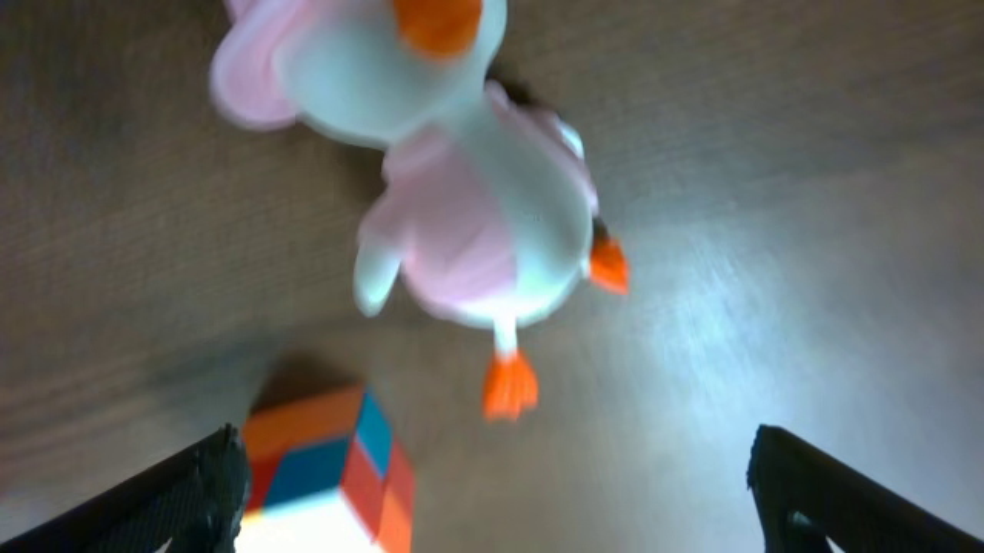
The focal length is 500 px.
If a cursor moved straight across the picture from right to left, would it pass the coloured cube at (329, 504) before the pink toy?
No.
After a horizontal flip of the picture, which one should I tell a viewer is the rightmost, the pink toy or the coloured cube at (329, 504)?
The coloured cube.
